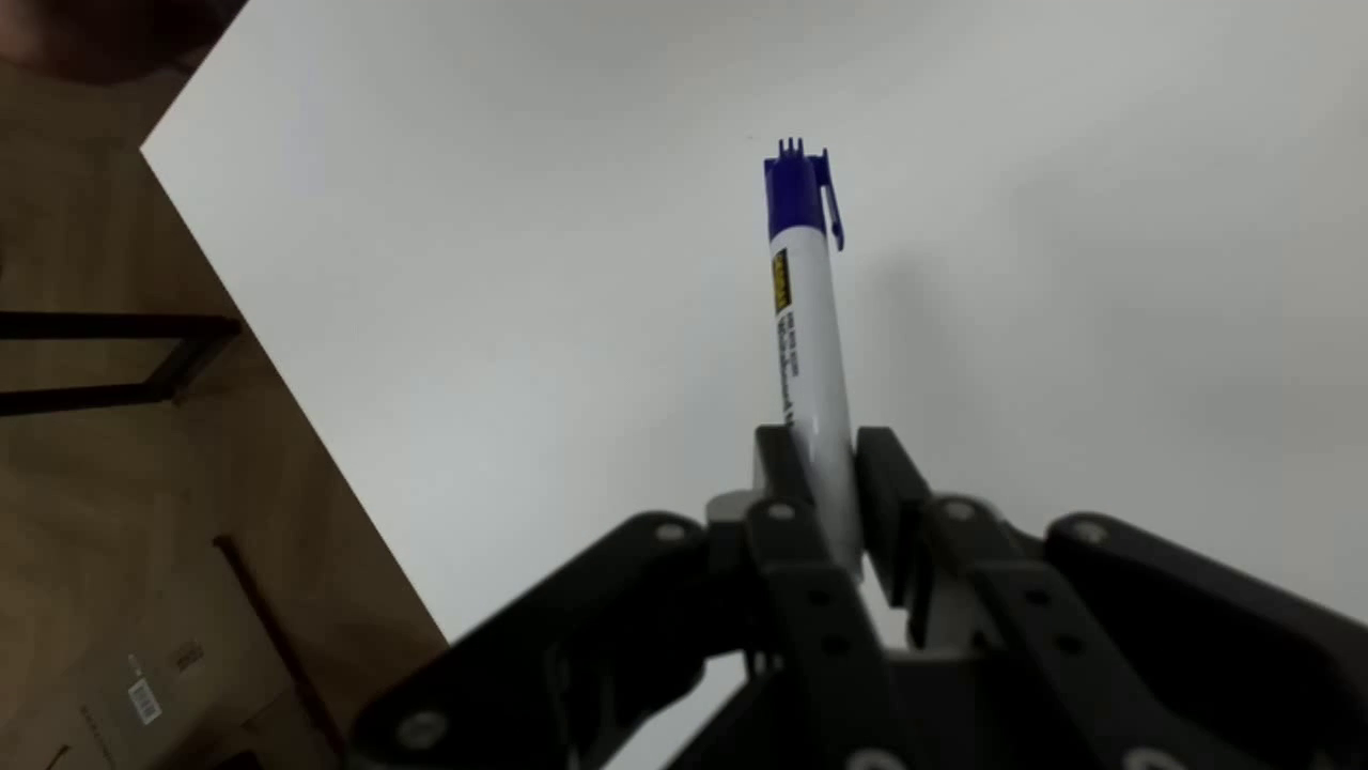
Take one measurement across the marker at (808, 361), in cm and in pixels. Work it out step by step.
Physical size: about 1.5 cm
Edges: (778, 364), (842, 359)
Size in the image = sqrt((842 - 778)^2 + (364 - 359)^2) = 64 px
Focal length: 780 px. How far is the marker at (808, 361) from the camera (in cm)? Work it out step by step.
Depth = focal length * physical size / size in the image = 780 * 1.5 / 64 = 18.3 cm
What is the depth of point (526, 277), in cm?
38.0
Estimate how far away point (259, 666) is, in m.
1.384
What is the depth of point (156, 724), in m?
1.482
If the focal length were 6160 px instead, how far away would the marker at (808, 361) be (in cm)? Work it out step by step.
Depth = focal length * physical size / size in the image = 6160 * 1.5 / 64 = 144.4 cm
